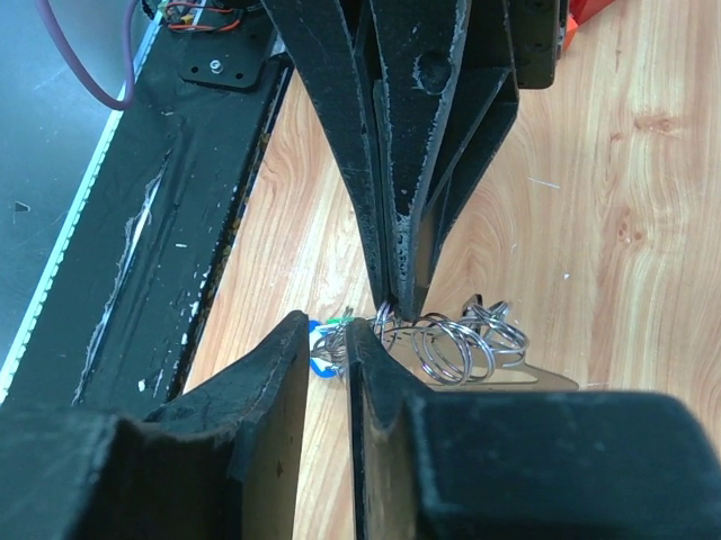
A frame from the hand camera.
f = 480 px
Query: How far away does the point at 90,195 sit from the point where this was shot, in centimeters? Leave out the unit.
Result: 37.8
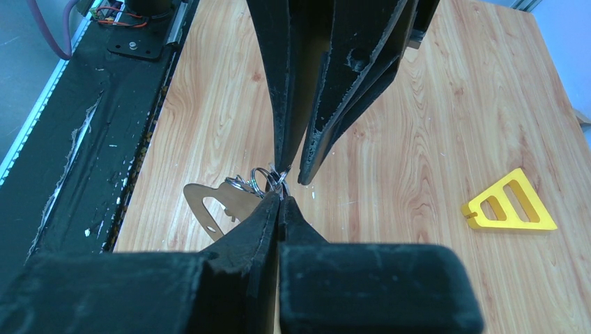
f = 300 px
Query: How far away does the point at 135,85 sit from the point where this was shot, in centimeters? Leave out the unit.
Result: 40.0
